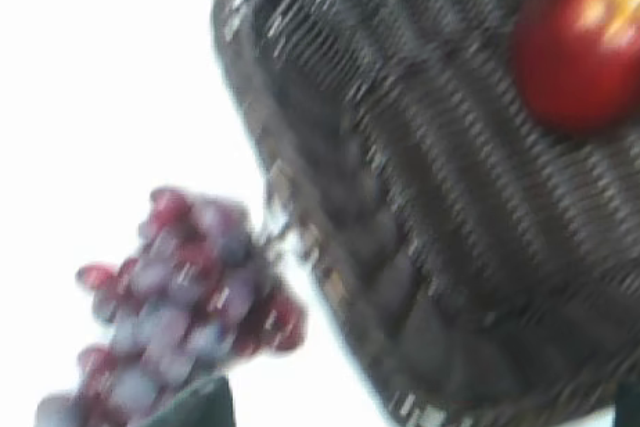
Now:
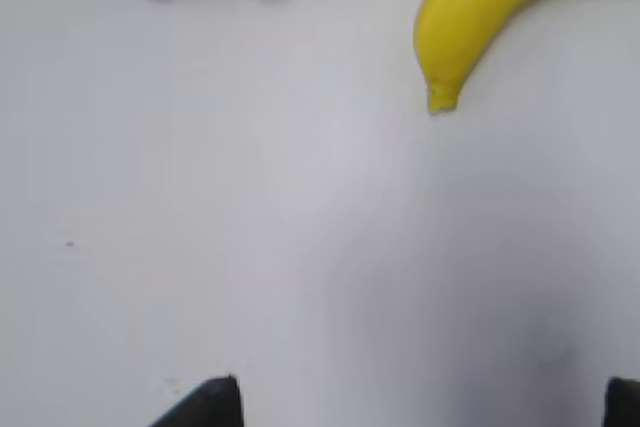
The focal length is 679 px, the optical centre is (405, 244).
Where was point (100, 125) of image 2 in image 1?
out of view
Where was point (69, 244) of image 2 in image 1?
out of view
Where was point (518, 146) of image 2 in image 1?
out of view
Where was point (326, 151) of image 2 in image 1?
out of view
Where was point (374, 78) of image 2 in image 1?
out of view
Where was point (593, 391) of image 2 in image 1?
out of view
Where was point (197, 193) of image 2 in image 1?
out of view
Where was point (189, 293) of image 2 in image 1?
out of view
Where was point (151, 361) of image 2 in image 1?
out of view
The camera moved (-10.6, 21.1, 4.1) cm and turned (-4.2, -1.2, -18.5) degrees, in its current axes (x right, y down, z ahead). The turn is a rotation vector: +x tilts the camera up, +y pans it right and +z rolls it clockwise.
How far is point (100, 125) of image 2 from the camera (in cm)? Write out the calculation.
Match in image 1: out of view, so can't triangulate
Estimated depth ≈ 28.8 cm
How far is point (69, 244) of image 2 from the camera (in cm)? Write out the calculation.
Match in image 1: out of view, so can't triangulate
Estimated depth ≈ 29.3 cm
